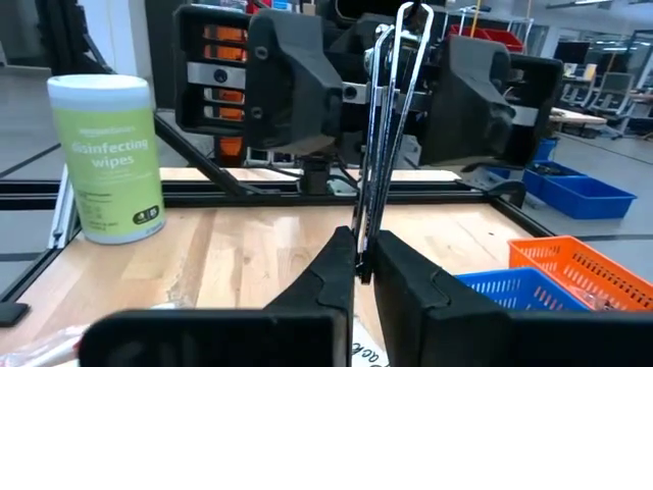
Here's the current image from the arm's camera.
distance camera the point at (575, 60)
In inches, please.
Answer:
180.4 inches
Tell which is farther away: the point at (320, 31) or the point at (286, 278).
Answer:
the point at (286, 278)
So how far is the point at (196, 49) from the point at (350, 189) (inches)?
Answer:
19.4 inches
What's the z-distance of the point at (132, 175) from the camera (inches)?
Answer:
16.7 inches
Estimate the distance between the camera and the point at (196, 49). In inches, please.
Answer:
6.1 inches
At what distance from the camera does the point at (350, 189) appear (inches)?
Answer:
24.9 inches
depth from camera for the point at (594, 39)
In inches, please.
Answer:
185.5 inches
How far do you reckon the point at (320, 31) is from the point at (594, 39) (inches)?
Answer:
248.7 inches
